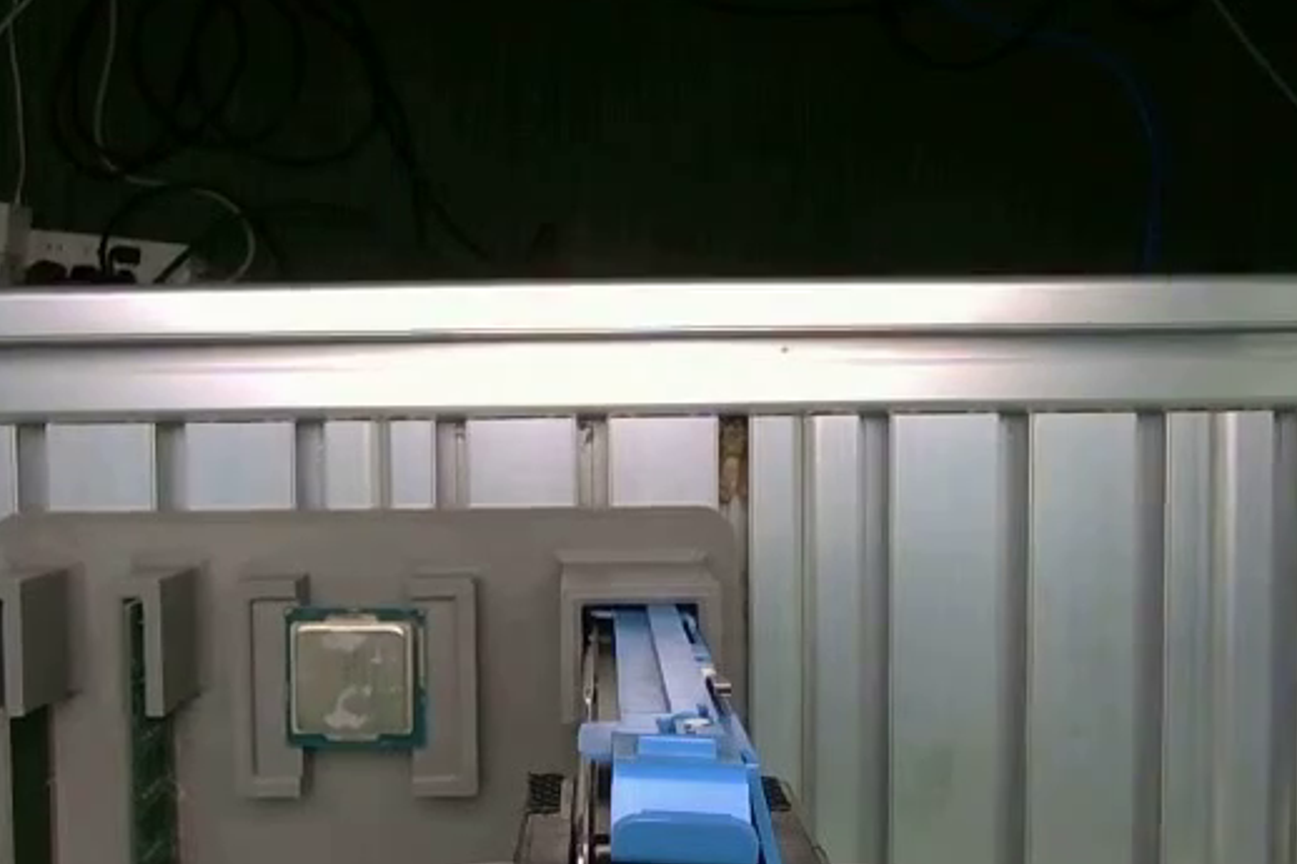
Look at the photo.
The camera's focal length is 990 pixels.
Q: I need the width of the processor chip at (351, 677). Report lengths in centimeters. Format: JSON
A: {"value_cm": 3.7}
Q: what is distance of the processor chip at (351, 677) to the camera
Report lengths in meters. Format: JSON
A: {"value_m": 0.261}
